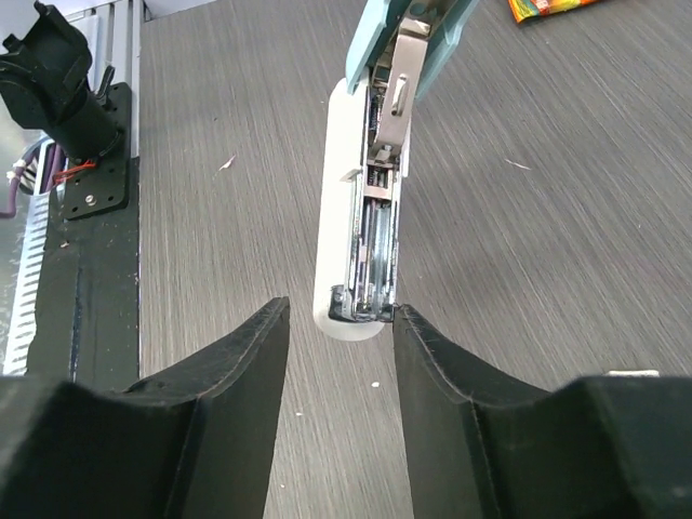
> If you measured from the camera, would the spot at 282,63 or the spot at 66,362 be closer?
The spot at 66,362 is nearer the lens.
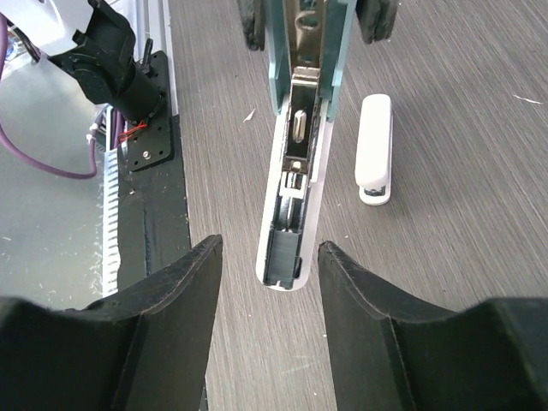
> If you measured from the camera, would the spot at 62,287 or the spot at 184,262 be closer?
The spot at 184,262 is nearer the lens.
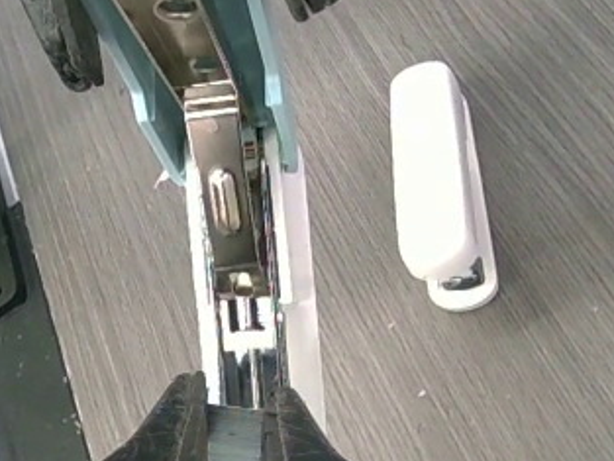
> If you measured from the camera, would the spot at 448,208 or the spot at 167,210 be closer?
The spot at 448,208 is nearer the lens.
